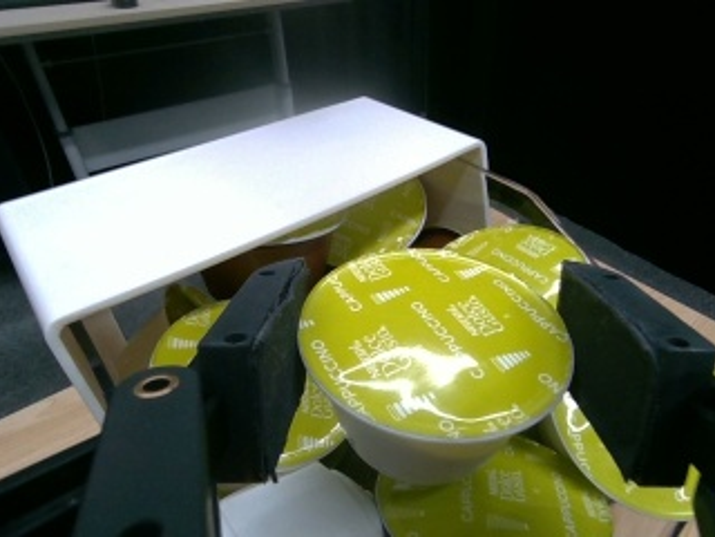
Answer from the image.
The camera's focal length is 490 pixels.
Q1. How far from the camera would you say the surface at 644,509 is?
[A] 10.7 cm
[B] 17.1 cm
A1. A

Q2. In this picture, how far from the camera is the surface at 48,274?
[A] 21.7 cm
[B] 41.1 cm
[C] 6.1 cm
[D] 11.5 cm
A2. D

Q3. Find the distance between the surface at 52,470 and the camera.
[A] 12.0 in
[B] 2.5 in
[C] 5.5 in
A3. B

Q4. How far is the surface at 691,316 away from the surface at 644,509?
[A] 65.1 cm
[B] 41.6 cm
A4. B

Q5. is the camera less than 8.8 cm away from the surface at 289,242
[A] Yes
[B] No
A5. B

